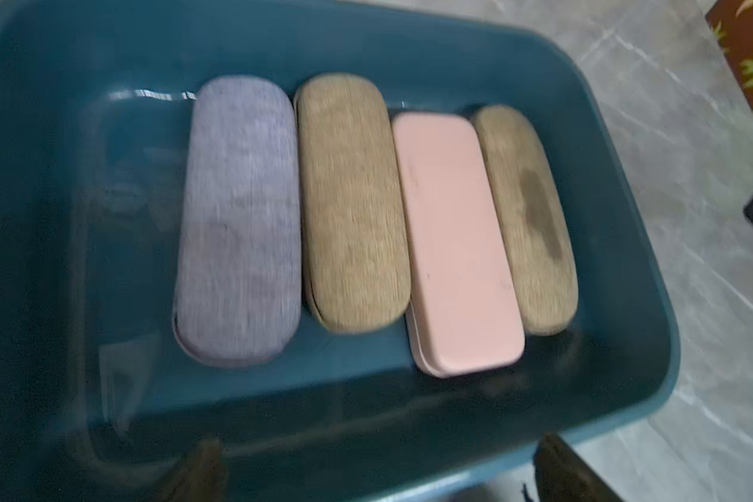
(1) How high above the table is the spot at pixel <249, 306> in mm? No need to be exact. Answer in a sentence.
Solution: Measured up from the table, the spot at pixel <249, 306> is at 41 millimeters.
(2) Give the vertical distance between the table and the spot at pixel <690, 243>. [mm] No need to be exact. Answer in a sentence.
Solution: Relative to the table, the height of the spot at pixel <690, 243> is 0 millimeters.
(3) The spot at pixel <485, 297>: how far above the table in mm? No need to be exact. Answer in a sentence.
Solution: The spot at pixel <485, 297> is 35 millimeters above the table.
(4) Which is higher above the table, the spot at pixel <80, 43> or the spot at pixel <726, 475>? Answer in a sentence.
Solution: Of the spot at pixel <80, 43> and the spot at pixel <726, 475>, the spot at pixel <80, 43> is higher.
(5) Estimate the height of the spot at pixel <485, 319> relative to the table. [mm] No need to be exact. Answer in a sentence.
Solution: Measured up from the table, the spot at pixel <485, 319> is at 35 millimeters.
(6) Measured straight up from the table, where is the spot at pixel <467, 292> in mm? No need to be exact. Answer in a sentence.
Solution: The spot at pixel <467, 292> is 35 millimeters above the table.
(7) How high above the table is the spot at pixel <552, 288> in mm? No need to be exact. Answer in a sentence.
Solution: The spot at pixel <552, 288> is 35 millimeters above the table.
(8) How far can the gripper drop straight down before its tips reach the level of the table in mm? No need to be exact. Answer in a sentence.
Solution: To bring its tips level with the table, the hand must descend 148 millimeters.
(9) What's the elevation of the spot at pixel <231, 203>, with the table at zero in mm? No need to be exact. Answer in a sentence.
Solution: The spot at pixel <231, 203> is 43 millimeters above the table.
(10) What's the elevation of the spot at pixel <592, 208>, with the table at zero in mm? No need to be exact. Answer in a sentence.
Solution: The spot at pixel <592, 208> is 48 millimeters above the table.
